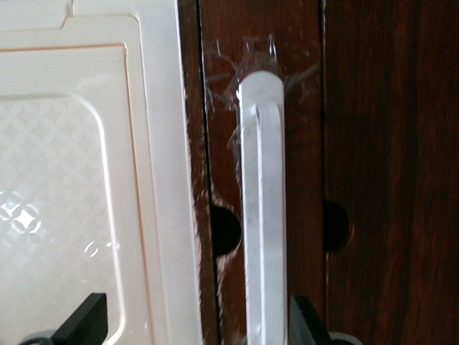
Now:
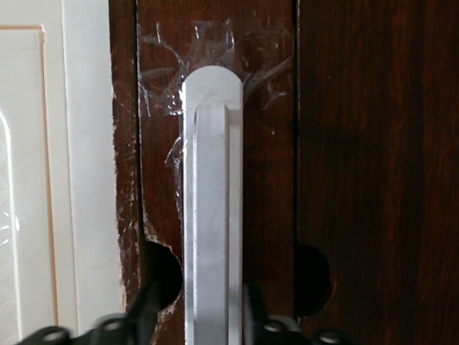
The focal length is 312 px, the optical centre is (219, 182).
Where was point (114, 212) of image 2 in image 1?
[189, 184]
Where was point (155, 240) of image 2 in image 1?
[221, 203]
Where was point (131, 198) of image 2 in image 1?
[202, 173]
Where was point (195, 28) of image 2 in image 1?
[246, 42]
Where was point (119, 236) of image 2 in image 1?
[194, 202]
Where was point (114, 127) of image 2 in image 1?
[187, 120]
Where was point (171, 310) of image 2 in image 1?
[234, 254]
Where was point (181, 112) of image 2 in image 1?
[238, 107]
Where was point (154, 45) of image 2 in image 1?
[215, 56]
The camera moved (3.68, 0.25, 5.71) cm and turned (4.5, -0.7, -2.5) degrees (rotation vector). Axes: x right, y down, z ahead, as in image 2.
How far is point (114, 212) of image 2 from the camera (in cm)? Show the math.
Match in image 1: (189, 184)
Lens distortion: small
Without the rotation = (189, 184) rotated by (-4.5, 0.7, 2.5) degrees = (192, 207)
Disparity in x = 192 − 114 = 78 px
Pixels from centre = 192 − 219 = -27 px
Depth = (focal length × move right − pixels from centre × move ahead) ÷ disparity = (312 × 3.68 − (-27) × 5.71) ÷ 78 = (1148.16 − (-154.17)) ÷ 78 = 1302.33 ÷ 78 = 16.7 cm
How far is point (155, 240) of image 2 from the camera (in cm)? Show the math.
Match in image 1: (221, 203)
Lens distortion: small
Without the rotation = (221, 203) rotated by (-4.5, 0.7, 2.5) degrees = (223, 228)
Disparity in x = 223 − 155 = 68 px
Pixels from centre = 223 − 219 = 4 px
Depth = (focal length × move right − pixels from centre × move ahead) ÷ disparity = (312 × 3.68 − 4 × 5.71) ÷ 68 = (1148.16 − 22.84) ÷ 68 = 1125.32 ÷ 68 = 16.5 cm
